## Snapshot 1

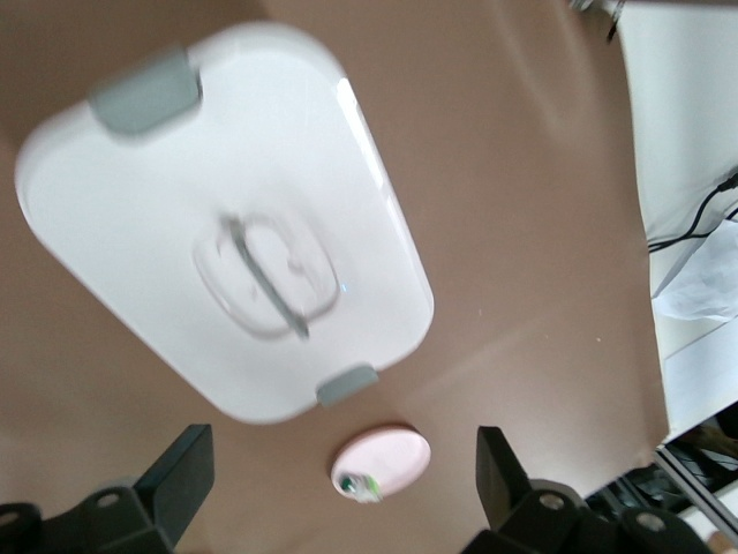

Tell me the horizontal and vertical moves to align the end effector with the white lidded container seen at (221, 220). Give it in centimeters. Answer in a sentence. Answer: The offset is 10.2 centimeters to the left and 9.2 centimeters up.
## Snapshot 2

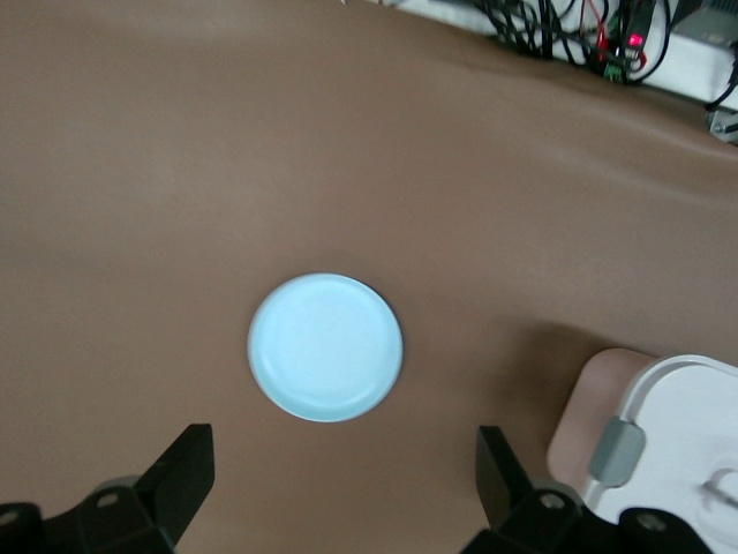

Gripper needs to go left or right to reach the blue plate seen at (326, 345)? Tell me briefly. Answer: Easy: left.
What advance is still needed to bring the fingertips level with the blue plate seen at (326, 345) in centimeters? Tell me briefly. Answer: 39.2 centimeters or so.
